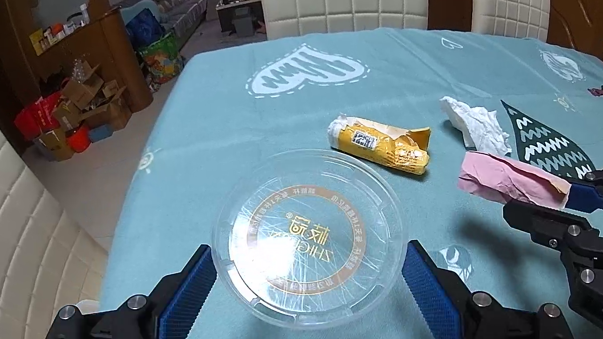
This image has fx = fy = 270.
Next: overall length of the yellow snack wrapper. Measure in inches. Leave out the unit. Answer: 3
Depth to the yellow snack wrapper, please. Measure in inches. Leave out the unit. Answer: 8
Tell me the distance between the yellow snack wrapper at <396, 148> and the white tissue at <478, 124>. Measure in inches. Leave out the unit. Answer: 3
